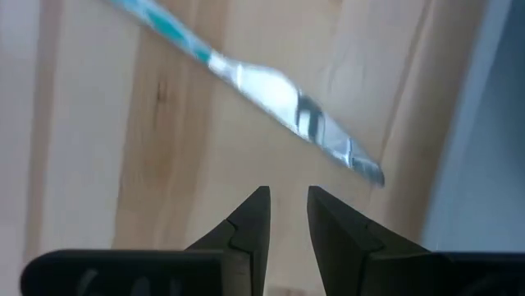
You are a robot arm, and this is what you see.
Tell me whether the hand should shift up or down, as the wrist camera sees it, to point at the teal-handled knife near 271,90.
Up.
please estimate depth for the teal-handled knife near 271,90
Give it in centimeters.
13.2 cm.
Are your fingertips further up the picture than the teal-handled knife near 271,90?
No.
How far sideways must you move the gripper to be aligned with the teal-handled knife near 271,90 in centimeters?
Left: 0.7 cm.
